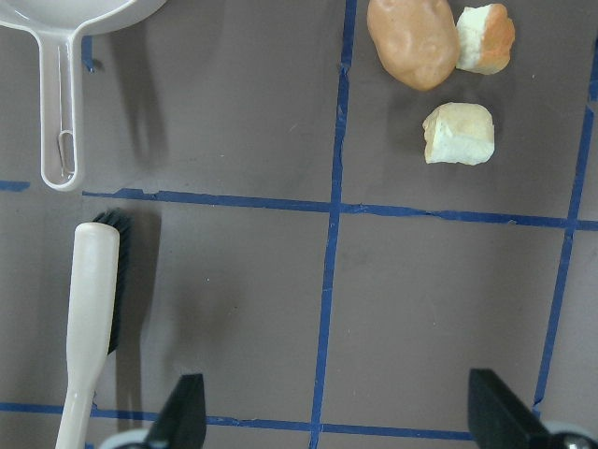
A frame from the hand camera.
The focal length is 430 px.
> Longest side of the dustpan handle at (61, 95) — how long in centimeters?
12.7 centimeters
